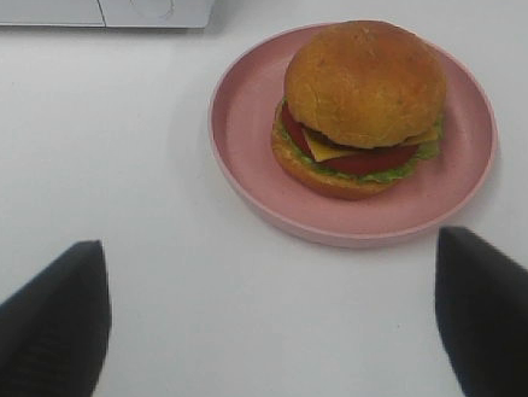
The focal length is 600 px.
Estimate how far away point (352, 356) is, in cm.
35.4
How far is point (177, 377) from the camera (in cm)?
35.0
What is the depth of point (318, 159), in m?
0.395
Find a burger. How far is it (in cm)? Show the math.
Position in the image: (357, 121)
Opposite edges: (346, 198), (375, 20)
Span in the image = sqrt((375 - 346)**2 + (198 - 20)**2) = 180 px
Actual span ~ 12.0 cm
Distance = focal length * actual span / span in the image = 600 * 12.0 / 180 = 40.0 cm
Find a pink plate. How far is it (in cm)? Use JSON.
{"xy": [444, 182], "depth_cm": 42.5}
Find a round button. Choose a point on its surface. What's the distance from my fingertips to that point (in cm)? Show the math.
Where the fingertips would meet: at (264, 274), depth ~ 12.0 cm
Round button: at (151, 0), depth ~ 51.3 cm
Ahead = object depth - fingertip depth = 51.3 - 12.0 = 39.3 cm
Right of the fingertips ~ -9.6 cm
Down from the fingertips ~ -13.1 cm
Distance = sqrt(ahead**2 + right**2 + down**2) = sqrt(39.3**2 + (-9.6)**2 + (-13.1)**2) = 42.5 cm
